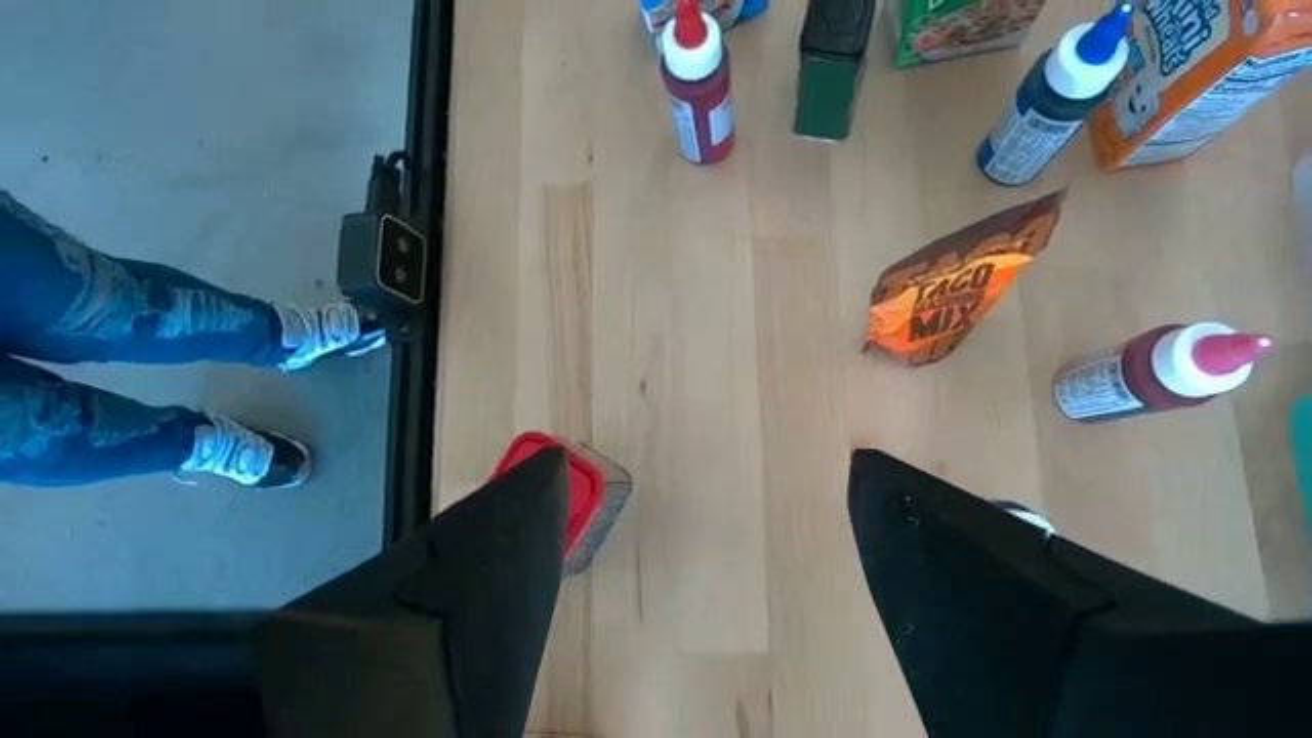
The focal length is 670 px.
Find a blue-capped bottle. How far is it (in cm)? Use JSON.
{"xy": [1077, 68], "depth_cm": 27.7}
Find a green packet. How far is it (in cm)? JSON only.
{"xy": [946, 29], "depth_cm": 35.9}
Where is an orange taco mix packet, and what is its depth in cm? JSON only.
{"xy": [939, 288], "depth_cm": 28.7}
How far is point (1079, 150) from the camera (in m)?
0.365
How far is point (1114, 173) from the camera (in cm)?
35.9
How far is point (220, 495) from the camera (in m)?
1.346
